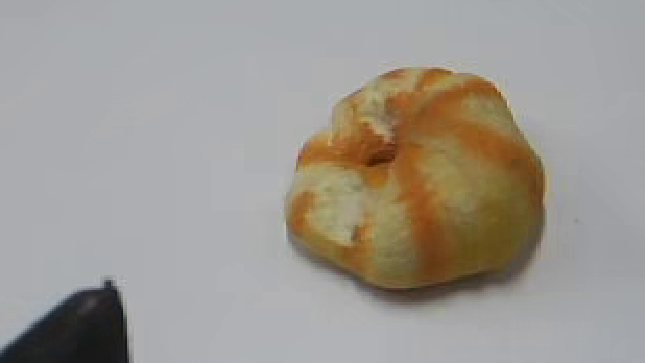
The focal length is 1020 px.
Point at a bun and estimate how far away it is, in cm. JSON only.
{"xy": [416, 178], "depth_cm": 40.1}
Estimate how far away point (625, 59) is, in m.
0.51
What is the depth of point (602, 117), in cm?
47.8
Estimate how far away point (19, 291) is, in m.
0.42
